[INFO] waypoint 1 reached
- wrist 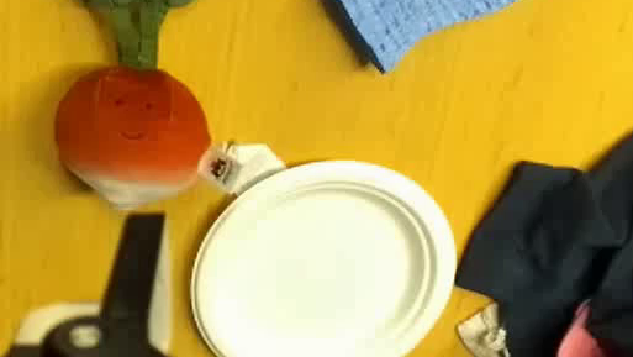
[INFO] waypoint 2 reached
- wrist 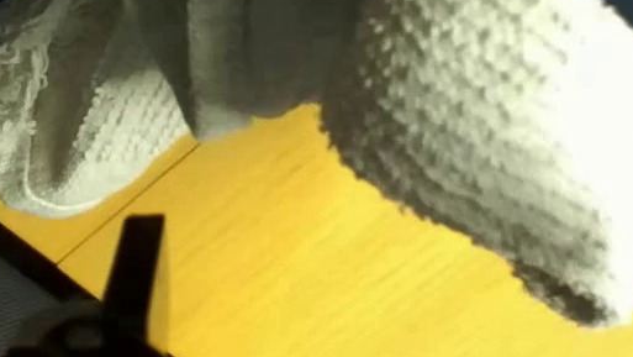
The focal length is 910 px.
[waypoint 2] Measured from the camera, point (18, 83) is 0.294 metres away.
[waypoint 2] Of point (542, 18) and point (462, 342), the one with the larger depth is point (462, 342).
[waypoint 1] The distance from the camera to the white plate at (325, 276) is 0.602 metres.
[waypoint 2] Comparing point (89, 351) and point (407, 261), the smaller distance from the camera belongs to point (89, 351).
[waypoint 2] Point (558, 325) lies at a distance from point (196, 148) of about 0.199 metres.
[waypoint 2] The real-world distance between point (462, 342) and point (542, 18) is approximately 0.307 metres.
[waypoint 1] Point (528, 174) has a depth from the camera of 0.601 metres.
